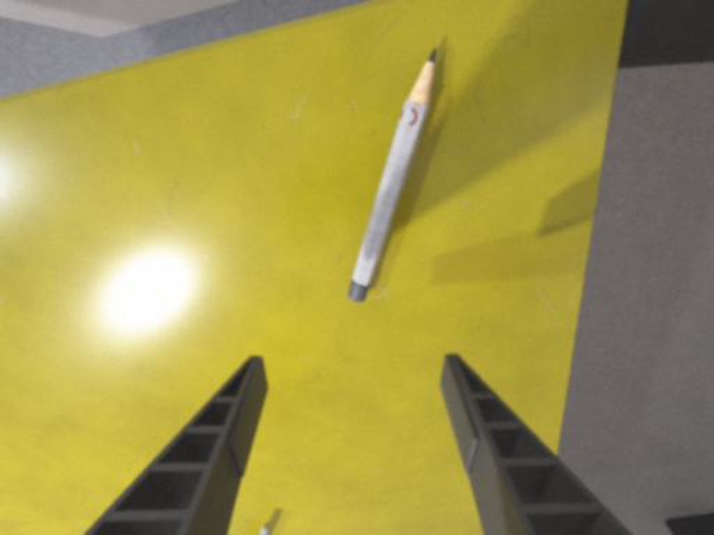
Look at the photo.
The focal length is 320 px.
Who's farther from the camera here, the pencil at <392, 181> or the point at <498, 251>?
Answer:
The point at <498, 251>
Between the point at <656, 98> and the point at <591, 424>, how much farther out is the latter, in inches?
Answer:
24.6 inches
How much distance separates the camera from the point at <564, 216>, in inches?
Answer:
5.3 inches
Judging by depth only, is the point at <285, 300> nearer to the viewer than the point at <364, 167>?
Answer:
No
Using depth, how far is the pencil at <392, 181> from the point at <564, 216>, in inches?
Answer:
3.0 inches
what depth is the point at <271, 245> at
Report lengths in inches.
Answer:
5.4 inches
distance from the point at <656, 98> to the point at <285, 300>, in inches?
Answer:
43.1 inches
